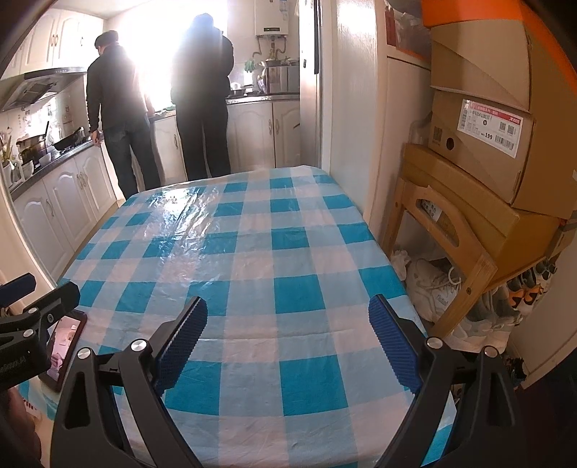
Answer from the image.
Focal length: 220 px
Q1. distance the point at (192, 312) and the wooden chair near (451, 245)
A1. ~0.292 m

Q2. distance the point at (228, 328) and the point at (411, 247)
A2. ~0.389 m

Q3. distance the point at (474, 254) and the point at (411, 202)
A3. ~0.150 m

Q4. distance the point at (364, 208) and the point at (347, 128)
A4. ~0.175 m

Q5. Estimate the distance from the camera to the wooden chair near (451, 245).
A5. ~0.233 m

Q6. Depth of the point at (364, 208) from the viewer?
A6. ~0.375 m

